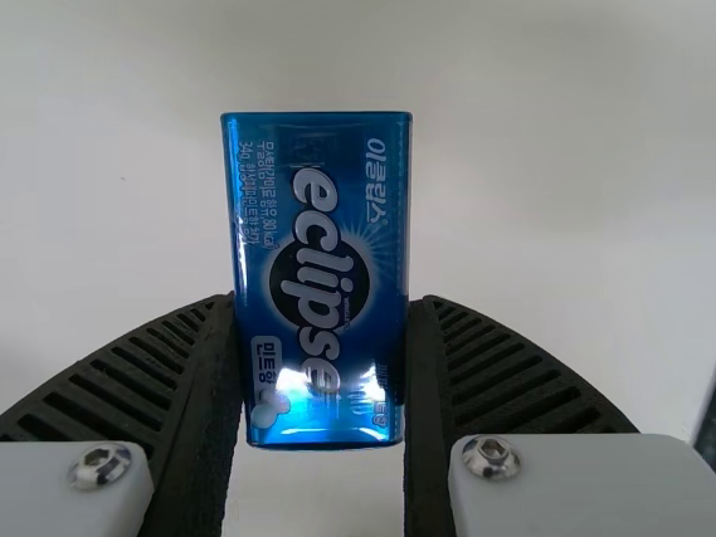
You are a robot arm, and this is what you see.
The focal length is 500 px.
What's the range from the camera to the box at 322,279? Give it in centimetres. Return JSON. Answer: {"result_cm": 10.3}
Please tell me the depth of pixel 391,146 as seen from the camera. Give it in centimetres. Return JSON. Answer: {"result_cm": 9.7}
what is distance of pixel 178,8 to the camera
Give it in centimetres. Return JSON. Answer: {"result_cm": 21.4}
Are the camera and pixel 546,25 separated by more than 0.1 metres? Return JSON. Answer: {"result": true}
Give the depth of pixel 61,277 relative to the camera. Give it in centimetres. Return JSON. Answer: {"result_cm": 23.5}
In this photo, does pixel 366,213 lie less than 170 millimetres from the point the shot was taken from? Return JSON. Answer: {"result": true}
